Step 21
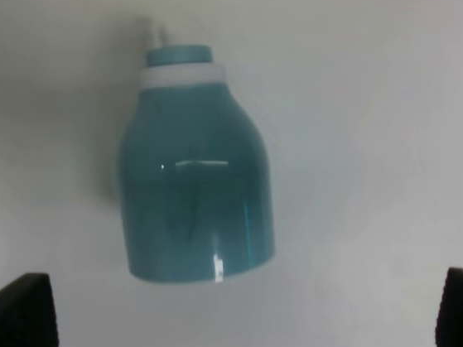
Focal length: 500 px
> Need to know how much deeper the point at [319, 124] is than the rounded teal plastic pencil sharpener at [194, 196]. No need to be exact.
around 9 cm
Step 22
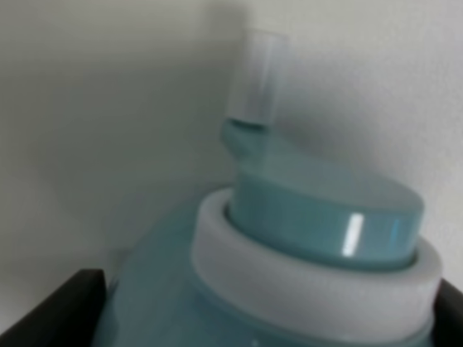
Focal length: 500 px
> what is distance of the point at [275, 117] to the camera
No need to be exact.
around 13 cm
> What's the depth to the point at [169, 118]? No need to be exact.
around 13 cm
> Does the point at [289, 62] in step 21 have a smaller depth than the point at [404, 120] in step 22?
nope
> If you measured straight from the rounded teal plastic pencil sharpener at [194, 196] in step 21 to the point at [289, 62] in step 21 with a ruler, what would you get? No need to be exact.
around 12 cm
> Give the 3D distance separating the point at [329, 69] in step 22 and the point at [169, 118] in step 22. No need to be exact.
around 4 cm
